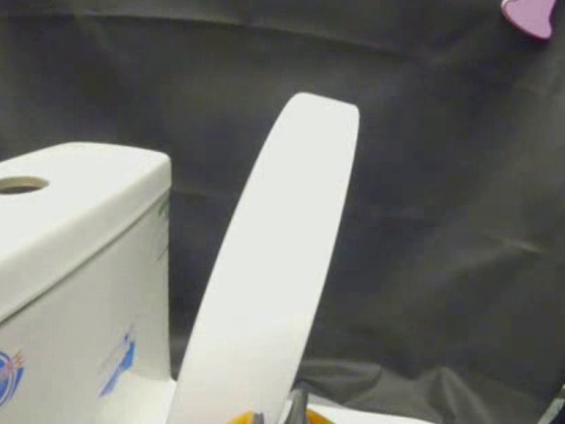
Operator: For this image, determine the depth of the surface at column 6, row 49. Measure in centimeters. Just the number.
Robot: 77
Operator: Give the depth of the surface at column 104, row 413 relative to the camera. Measure in centimeters. Just the number.
Robot: 33
Operator: How far back is the surface at column 467, row 290 relative to the surface at column 153, row 281, as seen by the camera? Measure in centimeters. Just the number.
Robot: 56
Operator: what is distance between the surface at column 468, row 193 and the surface at column 153, row 281
Measure in centimeters. Just the number.
Robot: 75
Operator: Which is nearer to us in this shot, the surface at column 374, row 270 or the surface at column 23, row 17?
Robot: surface at column 23, row 17
Operator: How far is it from the surface at column 374, row 270 over to the surface at column 6, row 49? Measure in centimeters. Just the number.
Robot: 105
Operator: Work out how far the surface at column 467, row 290 is from the surface at column 23, row 17. Measure in centimeters. Just the number.
Robot: 126
Operator: The surface at column 468, row 193 is less than 38 cm from camera, true? (Y/N)
Robot: N.
